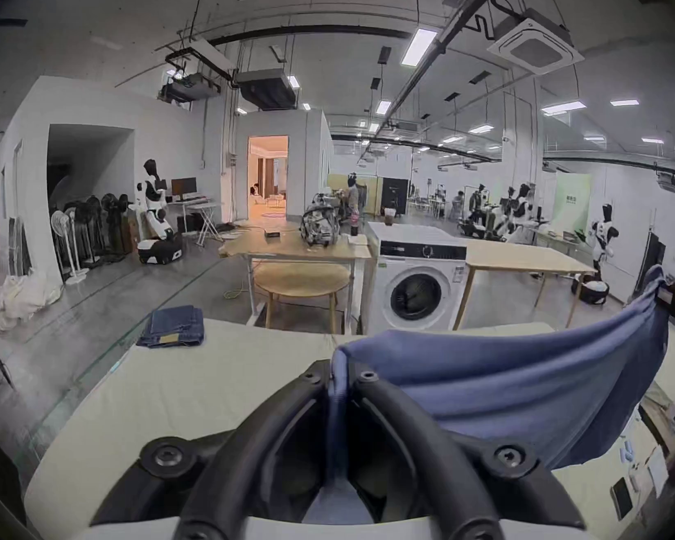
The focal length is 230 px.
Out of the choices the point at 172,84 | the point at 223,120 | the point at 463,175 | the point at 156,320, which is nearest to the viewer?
the point at 156,320

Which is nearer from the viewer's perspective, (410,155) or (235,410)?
(235,410)

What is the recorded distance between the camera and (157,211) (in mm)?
2689

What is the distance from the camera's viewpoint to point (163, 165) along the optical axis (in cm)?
374.0

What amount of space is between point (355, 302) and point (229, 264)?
2.10 m

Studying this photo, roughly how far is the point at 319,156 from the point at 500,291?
16.947ft

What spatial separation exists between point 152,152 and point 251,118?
2.86 m

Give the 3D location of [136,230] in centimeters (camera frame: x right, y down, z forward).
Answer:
(-382.4, -69.4, 330.2)

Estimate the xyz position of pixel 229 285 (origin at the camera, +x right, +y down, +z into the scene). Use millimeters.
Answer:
(-1222, 188, 2471)

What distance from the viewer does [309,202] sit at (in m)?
5.95

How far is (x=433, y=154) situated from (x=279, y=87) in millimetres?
5217

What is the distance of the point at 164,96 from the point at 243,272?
478.5cm

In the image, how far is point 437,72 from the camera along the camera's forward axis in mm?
5080

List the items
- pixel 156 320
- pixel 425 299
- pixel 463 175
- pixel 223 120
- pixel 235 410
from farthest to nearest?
pixel 463 175 → pixel 223 120 → pixel 425 299 → pixel 156 320 → pixel 235 410

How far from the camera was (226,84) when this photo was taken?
409.4 cm

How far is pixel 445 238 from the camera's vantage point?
145.4 cm

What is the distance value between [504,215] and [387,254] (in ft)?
15.63

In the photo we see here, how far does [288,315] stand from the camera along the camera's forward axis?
199.3 cm

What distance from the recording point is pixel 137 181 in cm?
310.5

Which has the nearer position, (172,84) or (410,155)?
(172,84)

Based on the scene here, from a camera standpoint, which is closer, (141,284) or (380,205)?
(141,284)

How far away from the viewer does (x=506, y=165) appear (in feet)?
16.44

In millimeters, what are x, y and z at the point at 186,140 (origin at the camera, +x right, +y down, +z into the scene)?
(-3630, -3078, 4260)
